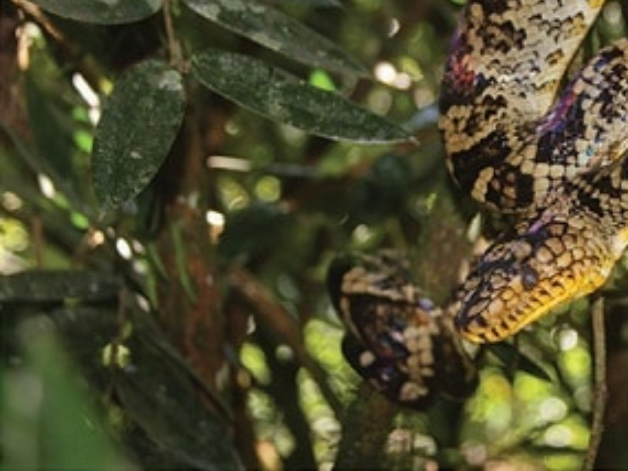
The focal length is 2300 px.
> The green leaf at (291,100) — how long is it?
[a] 73 mm [b] 319 mm [c] 152 mm [d] 35 mm
[a]
> How much distance separates the camera from the green leaf at (291,100)?
[a] 102 mm [b] 195 mm [c] 373 mm [d] 715 mm
[d]
